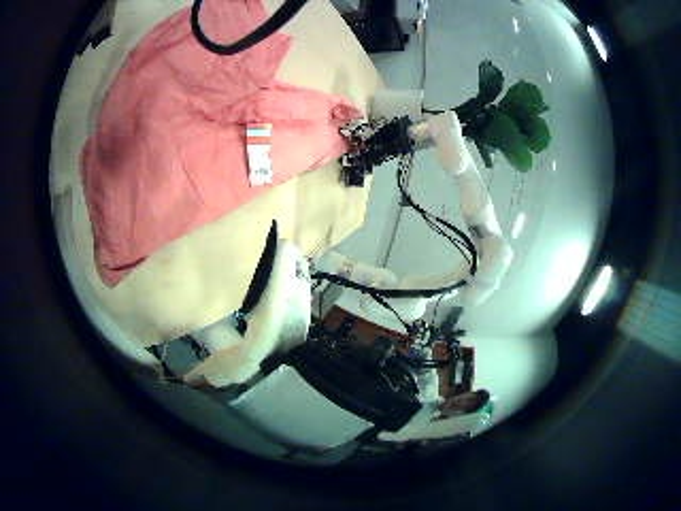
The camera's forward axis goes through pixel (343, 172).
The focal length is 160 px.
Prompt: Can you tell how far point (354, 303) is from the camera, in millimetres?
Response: Point (354, 303) sits about 1366 mm away.

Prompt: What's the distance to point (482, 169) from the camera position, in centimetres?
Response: About 92.5 cm.

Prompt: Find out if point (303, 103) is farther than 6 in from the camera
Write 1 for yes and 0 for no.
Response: 1

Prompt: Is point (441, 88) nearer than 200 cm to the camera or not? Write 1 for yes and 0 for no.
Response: 1

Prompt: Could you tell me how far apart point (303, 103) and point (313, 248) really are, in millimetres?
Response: About 422 mm, straight-line.

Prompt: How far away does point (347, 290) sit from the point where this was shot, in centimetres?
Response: Approximately 142.2 cm.

